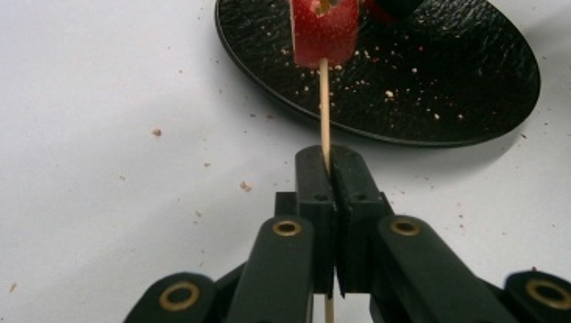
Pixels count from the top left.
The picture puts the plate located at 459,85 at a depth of 207mm.
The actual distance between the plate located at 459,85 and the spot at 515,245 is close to 100mm.
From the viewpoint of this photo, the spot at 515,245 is 158mm away.
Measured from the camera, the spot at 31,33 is 205mm away.
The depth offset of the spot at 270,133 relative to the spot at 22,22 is -29mm.
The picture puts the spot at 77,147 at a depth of 162mm.
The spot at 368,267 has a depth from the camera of 76mm.
